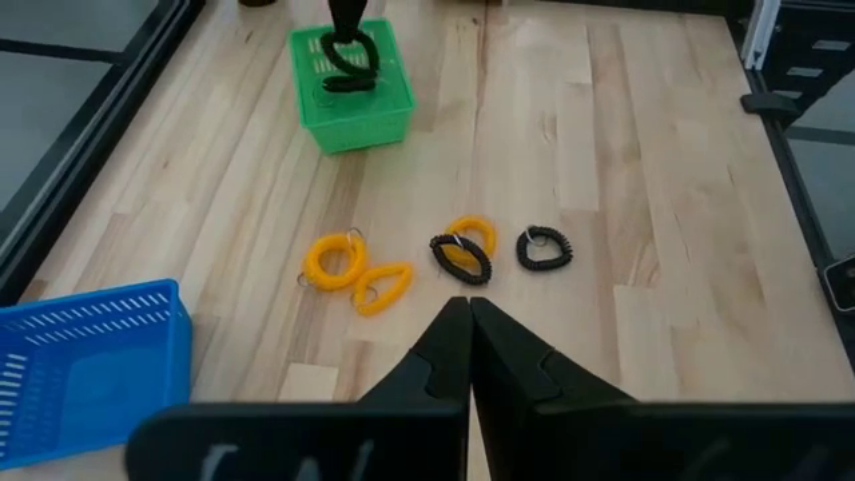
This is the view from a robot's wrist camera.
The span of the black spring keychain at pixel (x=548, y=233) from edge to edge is 52 mm.
